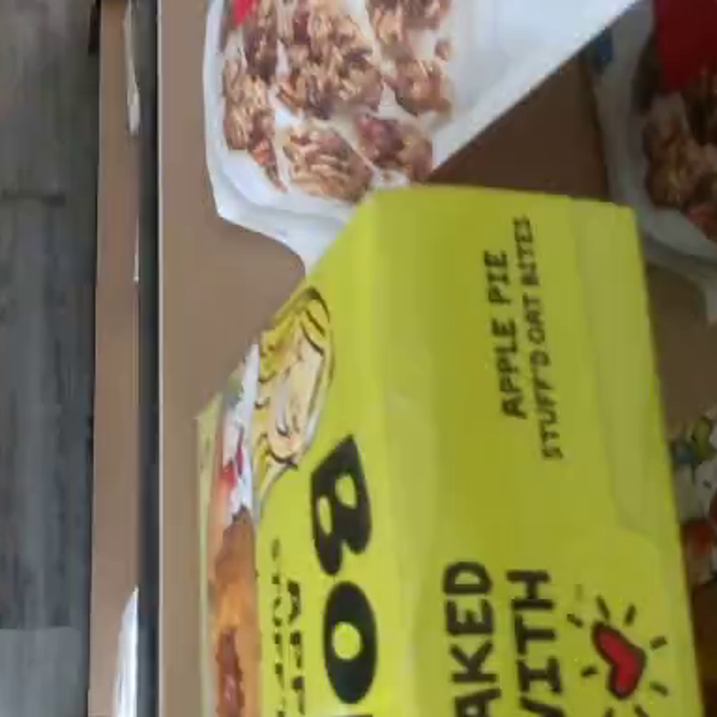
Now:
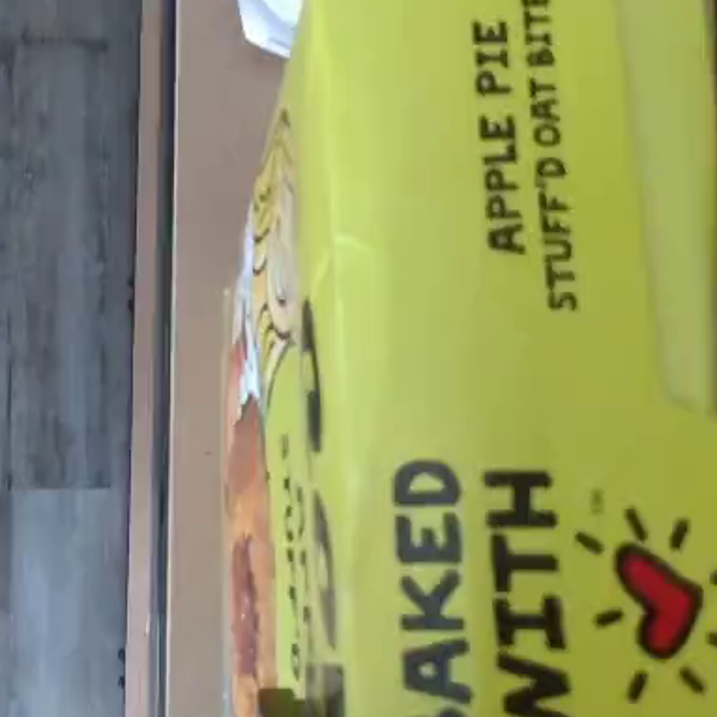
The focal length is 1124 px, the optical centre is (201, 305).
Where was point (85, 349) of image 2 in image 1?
[43, 488]
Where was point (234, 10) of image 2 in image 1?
[209, 192]
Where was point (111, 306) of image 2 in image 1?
[69, 445]
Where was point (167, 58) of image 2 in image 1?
[151, 230]
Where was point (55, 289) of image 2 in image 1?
[14, 430]
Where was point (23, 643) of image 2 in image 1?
out of view
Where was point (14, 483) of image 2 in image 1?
out of view
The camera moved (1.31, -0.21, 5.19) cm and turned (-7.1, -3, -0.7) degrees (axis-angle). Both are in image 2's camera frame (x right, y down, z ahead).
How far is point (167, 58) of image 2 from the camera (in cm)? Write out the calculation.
Same point in image 1: (151, 230)
Lens distortion: small
Corrected for the turn = (151, 230) rotated by (7.1, 3, 0.7) degrees = (211, 88)
Disparity in x = 211 − 167 = 44 px
Pixels from centre = 211 − 201 = 10 px
Depth = (focal length × move right − pixels from centre × move ahead) / disparity = (1124 × 1.31 − 10 × 5.19) / 44 = (1472.44 − 51.9) / 44 = 1420.54 / 44 = 32.3 cm
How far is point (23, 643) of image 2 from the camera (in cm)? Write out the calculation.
Same point in image 1: out of view, so can't triangulate
Depth by eye ≈ 94.0 cm
